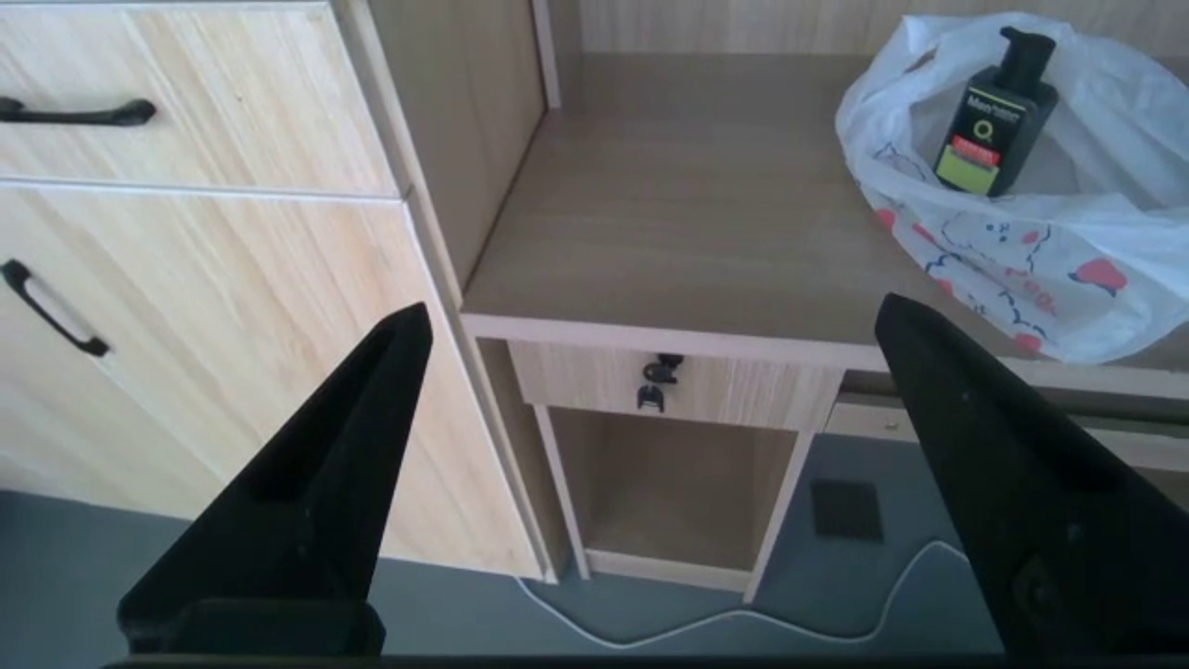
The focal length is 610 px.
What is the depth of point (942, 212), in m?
0.446
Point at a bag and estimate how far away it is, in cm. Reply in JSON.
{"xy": [1059, 257], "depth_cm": 39.1}
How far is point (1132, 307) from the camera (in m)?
0.374
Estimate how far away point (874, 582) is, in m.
0.908
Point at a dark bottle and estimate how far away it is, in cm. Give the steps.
Position in the image: (1009, 101)
Edges: (964, 93), (1038, 133)
Apparent size = √((1038 − 964)² + (133 − 93)²) = 84 px
Actual size ≈ 6.4 cm
Depth = focal length × actual size / apparent size = 610 × 6.4 / 84 = 46.5 cm
